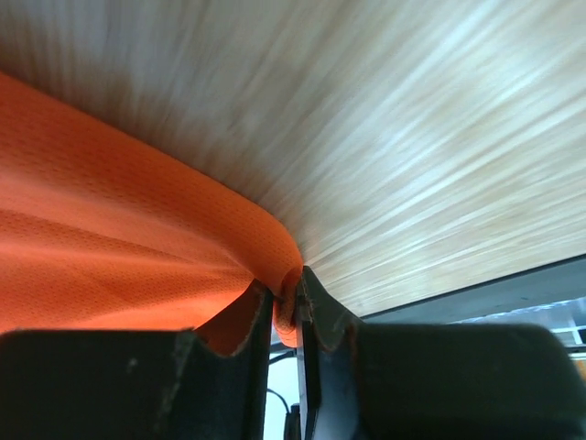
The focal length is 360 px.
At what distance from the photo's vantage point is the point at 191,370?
3.1 cm

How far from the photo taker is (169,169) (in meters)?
0.09

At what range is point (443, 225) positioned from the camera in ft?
0.40

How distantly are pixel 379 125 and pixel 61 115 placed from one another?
2.67 inches

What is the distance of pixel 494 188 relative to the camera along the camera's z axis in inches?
3.87

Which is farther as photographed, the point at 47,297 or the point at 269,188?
the point at 47,297

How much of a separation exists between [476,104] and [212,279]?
0.12 metres

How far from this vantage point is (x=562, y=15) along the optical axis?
4.8cm

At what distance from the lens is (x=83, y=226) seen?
110mm

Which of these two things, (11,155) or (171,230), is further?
(171,230)

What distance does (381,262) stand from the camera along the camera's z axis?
16.2 centimetres

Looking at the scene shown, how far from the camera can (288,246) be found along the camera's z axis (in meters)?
0.12

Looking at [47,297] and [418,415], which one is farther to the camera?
[47,297]

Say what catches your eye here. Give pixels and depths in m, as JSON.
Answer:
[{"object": "pinched orange cloth", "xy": [137, 247], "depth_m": 0.124}]

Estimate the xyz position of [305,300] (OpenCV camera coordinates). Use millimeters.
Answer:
(3, 21, 98)

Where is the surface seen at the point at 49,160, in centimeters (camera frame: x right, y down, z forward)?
(-5.6, -1.4, 8.2)
